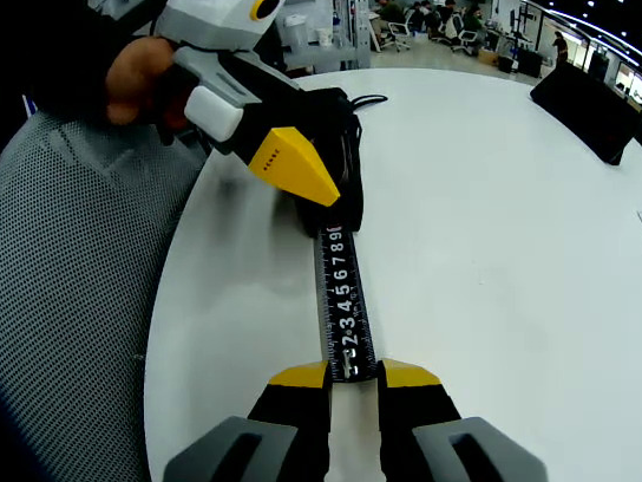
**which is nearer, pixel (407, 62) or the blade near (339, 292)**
the blade near (339, 292)

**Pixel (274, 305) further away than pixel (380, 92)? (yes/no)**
no

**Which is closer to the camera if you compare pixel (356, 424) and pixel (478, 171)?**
pixel (356, 424)

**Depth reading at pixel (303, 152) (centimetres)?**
~12.6 cm

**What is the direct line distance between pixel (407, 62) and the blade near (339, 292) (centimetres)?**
~372.0 cm

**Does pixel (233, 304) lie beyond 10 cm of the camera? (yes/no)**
yes

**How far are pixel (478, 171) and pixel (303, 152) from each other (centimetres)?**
~17.7 cm

